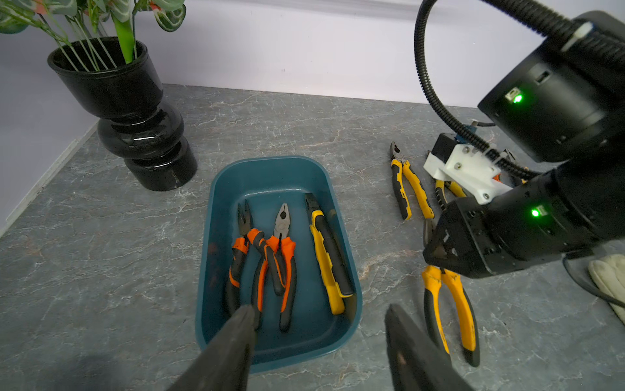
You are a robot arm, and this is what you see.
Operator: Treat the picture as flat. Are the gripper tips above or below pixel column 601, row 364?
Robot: The gripper tips appear above pixel column 601, row 364 in the picture.
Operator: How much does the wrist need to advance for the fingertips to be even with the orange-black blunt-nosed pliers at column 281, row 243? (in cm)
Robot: 18.9 centimeters in the pointing direction.
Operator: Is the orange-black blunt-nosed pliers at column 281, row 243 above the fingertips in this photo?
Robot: Yes.
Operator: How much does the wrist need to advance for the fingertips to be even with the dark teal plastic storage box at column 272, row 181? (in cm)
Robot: 27.2 centimeters in the pointing direction.
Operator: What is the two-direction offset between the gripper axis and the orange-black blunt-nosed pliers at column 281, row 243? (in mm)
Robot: The in-plane displacement from the gripper axis to the orange-black blunt-nosed pliers at column 281, row 243 amounts to 49 millimeters to the left and 116 millimeters down.
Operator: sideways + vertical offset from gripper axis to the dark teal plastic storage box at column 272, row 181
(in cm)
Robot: To center the dark teal plastic storage box at column 272, row 181 on the tool axis, the gripper moves 7.1 centimeters to the left and 6.2 centimeters down.
